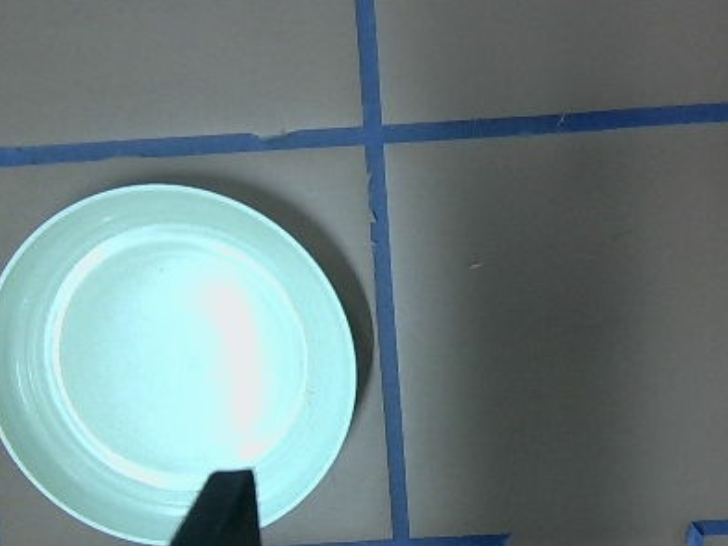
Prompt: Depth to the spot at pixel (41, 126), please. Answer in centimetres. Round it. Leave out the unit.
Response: 48

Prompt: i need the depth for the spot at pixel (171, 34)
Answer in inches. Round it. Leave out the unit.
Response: 18

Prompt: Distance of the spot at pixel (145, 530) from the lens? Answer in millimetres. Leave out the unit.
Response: 503

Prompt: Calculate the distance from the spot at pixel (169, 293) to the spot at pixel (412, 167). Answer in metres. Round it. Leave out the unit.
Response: 0.15

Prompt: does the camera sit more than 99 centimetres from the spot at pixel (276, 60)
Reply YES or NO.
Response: NO

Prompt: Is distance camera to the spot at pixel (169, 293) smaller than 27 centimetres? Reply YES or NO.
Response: NO

